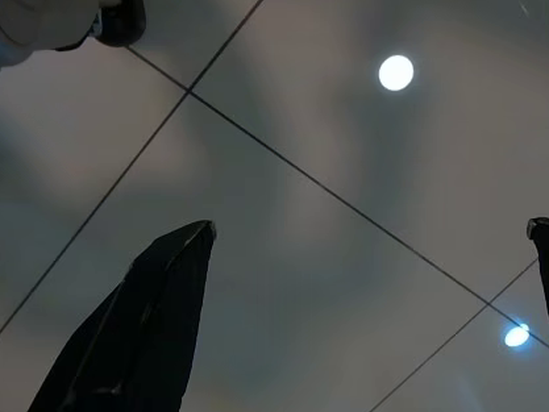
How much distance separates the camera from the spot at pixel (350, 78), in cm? About 59.4 centimeters.
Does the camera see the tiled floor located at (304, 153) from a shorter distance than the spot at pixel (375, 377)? Yes.
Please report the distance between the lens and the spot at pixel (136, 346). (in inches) About 2.9 inches.
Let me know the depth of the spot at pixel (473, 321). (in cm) About 78.1 centimeters.
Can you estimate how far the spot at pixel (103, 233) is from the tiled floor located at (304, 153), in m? About 0.265 meters.
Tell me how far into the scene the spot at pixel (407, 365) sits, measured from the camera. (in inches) About 32.3 inches.
